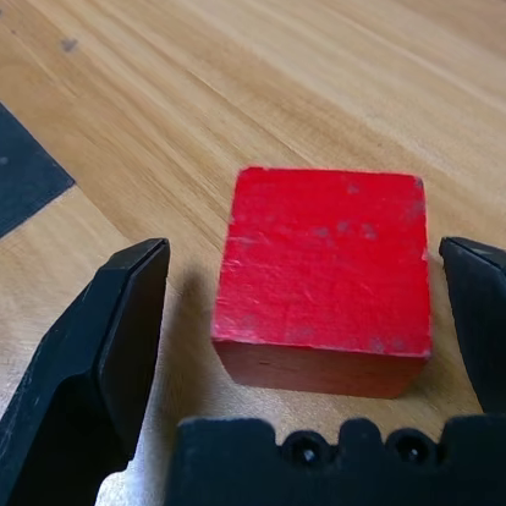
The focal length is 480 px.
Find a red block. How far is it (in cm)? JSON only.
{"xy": [326, 274], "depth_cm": 8.7}
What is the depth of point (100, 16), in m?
0.194
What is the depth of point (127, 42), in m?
0.185
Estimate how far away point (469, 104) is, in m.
0.158
